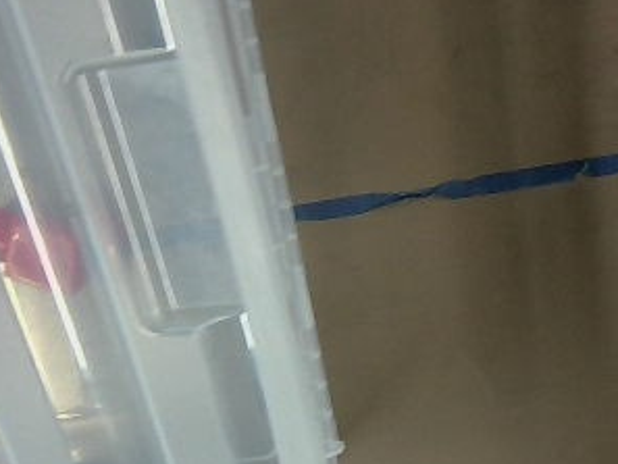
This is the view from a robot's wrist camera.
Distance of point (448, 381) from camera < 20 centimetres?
No.
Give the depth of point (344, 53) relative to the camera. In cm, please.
Approximately 48 centimetres.
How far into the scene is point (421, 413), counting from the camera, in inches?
Approximately 20 inches.
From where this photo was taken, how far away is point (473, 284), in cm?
Approximately 49 centimetres.
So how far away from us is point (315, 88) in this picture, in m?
Approximately 0.48 metres.
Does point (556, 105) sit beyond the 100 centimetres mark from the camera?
No.
